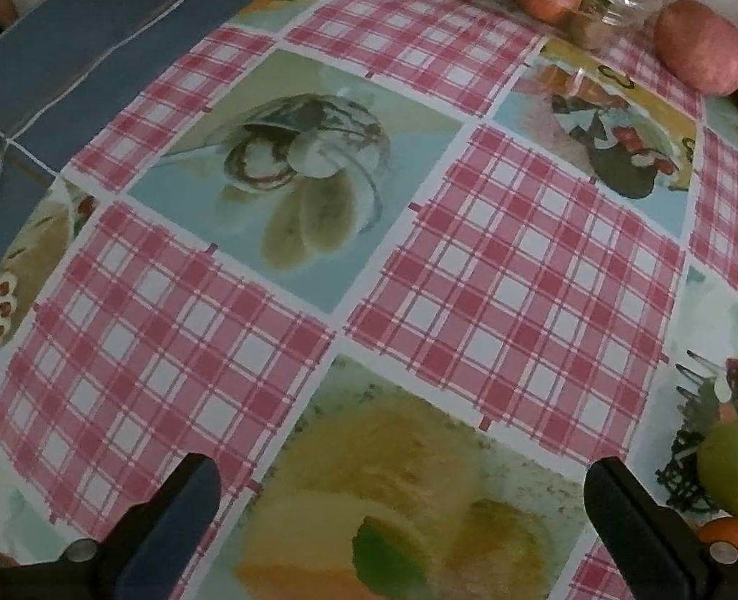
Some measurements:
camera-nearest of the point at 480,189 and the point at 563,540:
the point at 563,540
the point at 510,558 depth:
13.1 centimetres
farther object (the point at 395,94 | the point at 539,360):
the point at 395,94
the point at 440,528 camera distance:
13.5 centimetres
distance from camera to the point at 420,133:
19.3 centimetres
